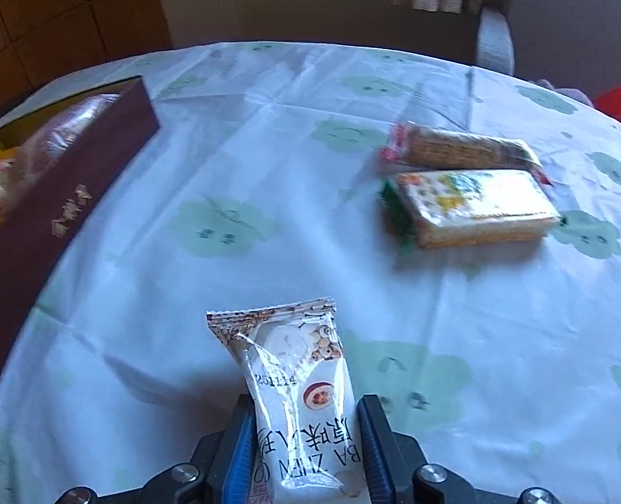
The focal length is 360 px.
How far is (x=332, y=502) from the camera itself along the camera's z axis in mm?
86

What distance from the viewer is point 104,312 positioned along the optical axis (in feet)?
0.548

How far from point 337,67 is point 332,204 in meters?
0.222

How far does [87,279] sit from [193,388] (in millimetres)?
103

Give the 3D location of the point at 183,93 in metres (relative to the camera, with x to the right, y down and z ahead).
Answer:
(-0.134, -0.175, 0.348)

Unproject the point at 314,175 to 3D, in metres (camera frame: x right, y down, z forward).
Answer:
(0.002, -0.050, 0.231)

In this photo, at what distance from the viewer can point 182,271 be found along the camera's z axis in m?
0.183

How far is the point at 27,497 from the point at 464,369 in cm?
21.4

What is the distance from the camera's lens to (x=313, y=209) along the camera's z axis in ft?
0.684

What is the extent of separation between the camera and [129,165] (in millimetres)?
260

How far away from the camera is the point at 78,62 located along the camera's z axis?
3.721 ft

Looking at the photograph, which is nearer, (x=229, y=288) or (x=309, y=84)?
(x=229, y=288)

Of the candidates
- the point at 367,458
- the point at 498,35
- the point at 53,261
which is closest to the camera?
the point at 367,458

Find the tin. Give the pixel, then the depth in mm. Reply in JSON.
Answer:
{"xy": [38, 250], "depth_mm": 176}

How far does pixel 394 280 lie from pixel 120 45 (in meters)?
1.734

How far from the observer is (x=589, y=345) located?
0.138m

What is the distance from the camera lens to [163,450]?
0.120m

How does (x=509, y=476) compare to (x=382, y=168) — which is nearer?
(x=509, y=476)
